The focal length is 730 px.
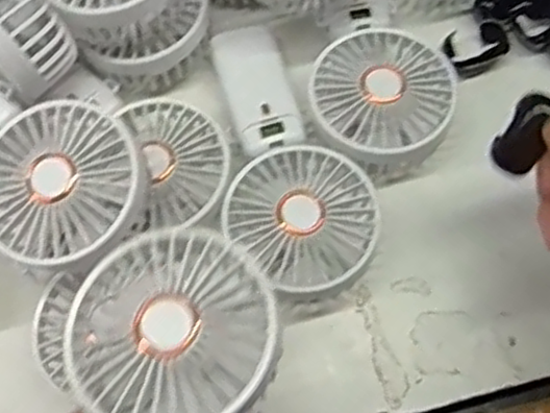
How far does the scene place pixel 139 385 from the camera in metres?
0.289

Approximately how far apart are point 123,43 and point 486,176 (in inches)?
9.24

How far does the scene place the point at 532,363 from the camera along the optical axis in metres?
0.414

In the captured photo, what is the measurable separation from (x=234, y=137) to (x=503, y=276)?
179 mm

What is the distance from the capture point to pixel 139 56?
0.444 metres

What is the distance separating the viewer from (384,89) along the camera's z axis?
1.401 feet

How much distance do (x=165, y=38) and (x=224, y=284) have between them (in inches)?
8.01

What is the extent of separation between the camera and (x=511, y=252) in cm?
43.5

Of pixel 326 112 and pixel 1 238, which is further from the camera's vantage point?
pixel 326 112

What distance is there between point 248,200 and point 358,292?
8.5cm

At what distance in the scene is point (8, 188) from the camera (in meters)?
0.376

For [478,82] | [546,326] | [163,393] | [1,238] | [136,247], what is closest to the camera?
[163,393]

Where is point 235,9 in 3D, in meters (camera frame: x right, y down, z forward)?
(-0.027, -0.135, 0.501)

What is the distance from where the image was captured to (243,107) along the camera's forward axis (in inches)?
17.41

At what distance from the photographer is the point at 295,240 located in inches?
15.77

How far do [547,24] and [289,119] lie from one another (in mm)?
192

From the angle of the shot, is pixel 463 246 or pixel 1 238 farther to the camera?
pixel 463 246

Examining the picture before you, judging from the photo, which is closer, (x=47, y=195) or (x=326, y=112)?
(x=47, y=195)

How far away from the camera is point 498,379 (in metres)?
0.415

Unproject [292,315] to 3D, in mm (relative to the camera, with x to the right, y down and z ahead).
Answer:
(10, 62, 426)

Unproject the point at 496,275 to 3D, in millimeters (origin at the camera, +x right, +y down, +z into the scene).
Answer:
(130, 41, 434)

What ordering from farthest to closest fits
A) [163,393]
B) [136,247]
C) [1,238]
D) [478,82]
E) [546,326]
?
[478,82], [546,326], [1,238], [136,247], [163,393]

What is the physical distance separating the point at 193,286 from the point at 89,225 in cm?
11.3
